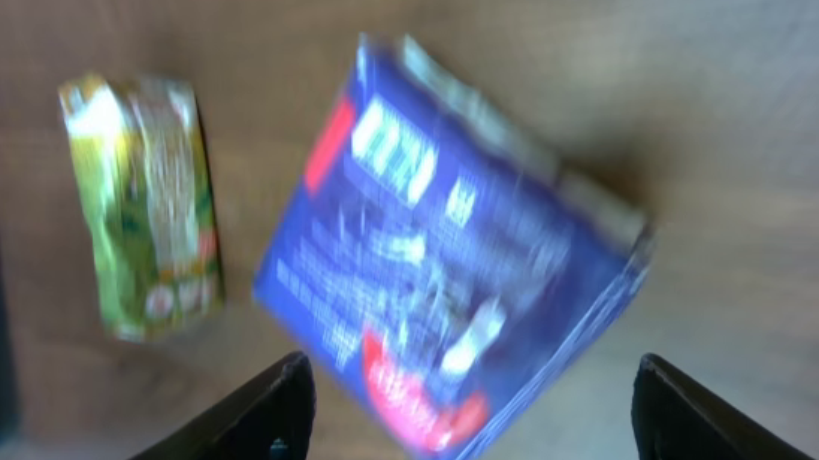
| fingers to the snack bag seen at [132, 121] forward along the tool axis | 6.5 in |
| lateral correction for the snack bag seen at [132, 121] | left |
